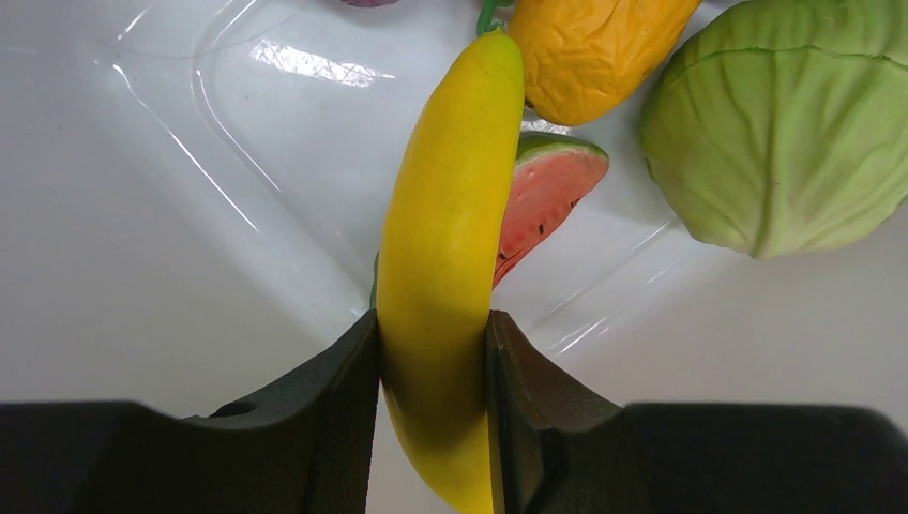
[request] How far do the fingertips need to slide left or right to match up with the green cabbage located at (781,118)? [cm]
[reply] 11 cm right
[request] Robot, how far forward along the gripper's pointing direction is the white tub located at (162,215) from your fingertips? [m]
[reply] 0.07 m
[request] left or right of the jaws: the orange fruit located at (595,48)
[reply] right
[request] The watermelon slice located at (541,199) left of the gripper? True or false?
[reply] false
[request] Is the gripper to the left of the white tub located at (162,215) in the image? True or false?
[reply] false
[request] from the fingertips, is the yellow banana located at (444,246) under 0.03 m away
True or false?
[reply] false
